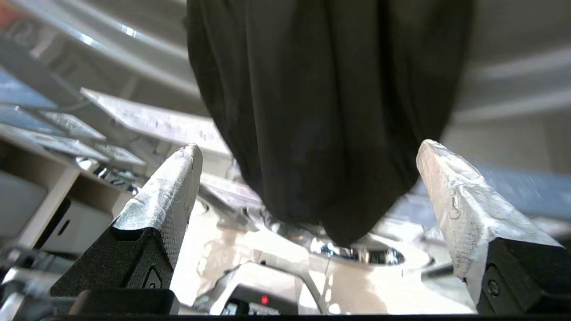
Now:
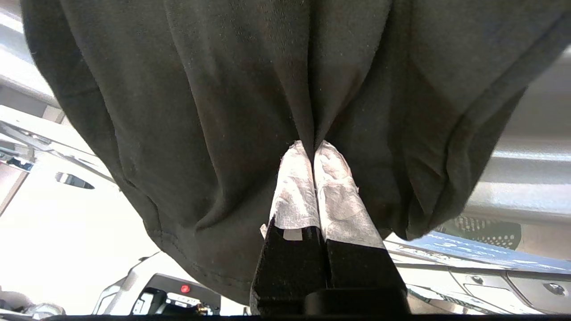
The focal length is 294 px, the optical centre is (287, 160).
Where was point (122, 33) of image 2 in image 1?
[236, 41]
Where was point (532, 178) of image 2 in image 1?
[529, 95]
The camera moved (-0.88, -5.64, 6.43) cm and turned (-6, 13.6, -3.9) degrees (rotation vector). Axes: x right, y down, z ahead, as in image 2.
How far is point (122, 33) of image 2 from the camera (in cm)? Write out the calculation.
Match in image 1: (236, 41)
Lens distortion: small
With the camera's turn undone = (236, 41) rotated by (6, -13.6, 3.9) degrees = (165, -13)
Shift in y = -13 − 33 = -46 px
Pixels from centre = -13 − 160 = -173 px
Depth = (focal length × move down − pixels from centre × move ahead) / shift = (294 × (-5.64) − (-173) × 6.43) / (-46) = (-1658.16 − (-1112.39)) / (-46) = -545.77 / (-46) = 11.9 cm
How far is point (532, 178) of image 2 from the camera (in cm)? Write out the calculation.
Match in image 1: (529, 95)
Lens distortion: small
With the camera's turn undone = (529, 95) rotated by (6, -13.6, 3.9) degrees = (438, 86)
Shift in x = 438 − 532 = -94 px
Pixels from centre = 438 − 287 = 151 px
Depth = (focal length × move right − pixels from centre × move ahead) / shift = (294 × (-0.88) − 151 × 6.43) / (-94) = (-258.72 − 970.93) / (-94) = -1229.65 / (-94) = 13.1 cm
